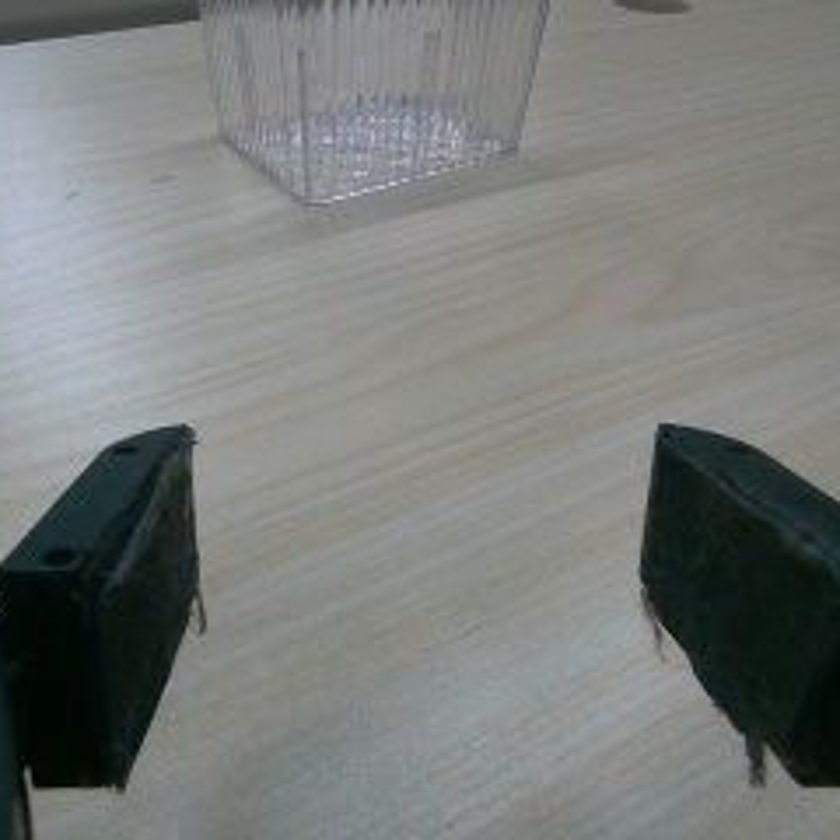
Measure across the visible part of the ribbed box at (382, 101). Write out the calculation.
Actual size ≈ 11.6 cm
Opposite edges: (218, 101), (526, 101)
Apparent size = 526 − 218 = 308 px
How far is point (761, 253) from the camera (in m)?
0.25
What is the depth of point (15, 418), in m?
0.18
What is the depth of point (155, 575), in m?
0.08
